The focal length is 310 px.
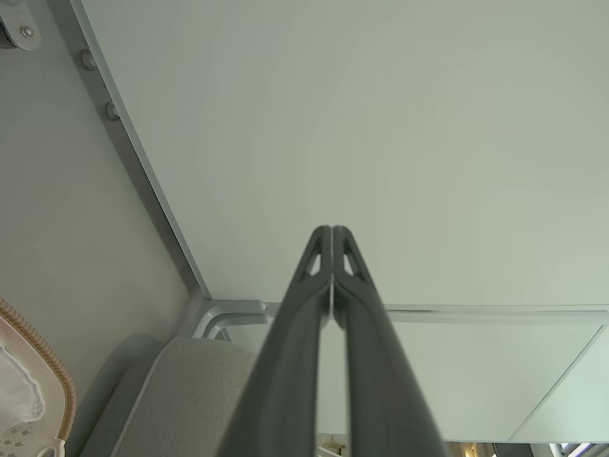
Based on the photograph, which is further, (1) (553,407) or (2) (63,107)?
(1) (553,407)

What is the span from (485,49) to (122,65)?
60.6 centimetres

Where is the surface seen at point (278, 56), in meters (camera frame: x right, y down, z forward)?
(-0.042, -0.284, 0.498)

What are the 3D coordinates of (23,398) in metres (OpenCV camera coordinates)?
(-0.350, 0.212, 0.389)

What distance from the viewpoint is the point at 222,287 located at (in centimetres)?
91.0

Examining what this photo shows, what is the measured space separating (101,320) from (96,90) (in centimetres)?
46.6

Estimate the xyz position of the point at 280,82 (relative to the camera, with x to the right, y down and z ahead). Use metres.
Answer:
(-0.040, -0.252, 0.525)

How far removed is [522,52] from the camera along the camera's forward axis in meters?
0.43

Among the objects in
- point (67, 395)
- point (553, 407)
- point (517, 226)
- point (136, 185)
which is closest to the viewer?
point (67, 395)

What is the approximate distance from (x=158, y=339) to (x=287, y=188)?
53.5 centimetres

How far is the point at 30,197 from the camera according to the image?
0.50 meters

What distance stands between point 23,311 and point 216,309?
1.654ft

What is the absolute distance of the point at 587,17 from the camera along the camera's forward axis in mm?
384

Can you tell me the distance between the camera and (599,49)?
403 mm

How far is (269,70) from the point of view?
1.685 ft

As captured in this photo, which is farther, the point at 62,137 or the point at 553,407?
the point at 553,407

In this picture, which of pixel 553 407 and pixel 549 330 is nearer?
pixel 549 330

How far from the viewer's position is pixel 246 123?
58.1cm

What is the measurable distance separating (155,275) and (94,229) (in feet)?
0.74

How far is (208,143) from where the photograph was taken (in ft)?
2.03

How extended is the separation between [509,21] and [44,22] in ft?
2.44

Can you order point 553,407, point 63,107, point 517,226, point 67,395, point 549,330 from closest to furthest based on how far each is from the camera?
1. point 67,395
2. point 63,107
3. point 517,226
4. point 549,330
5. point 553,407

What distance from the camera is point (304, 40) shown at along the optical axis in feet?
1.57
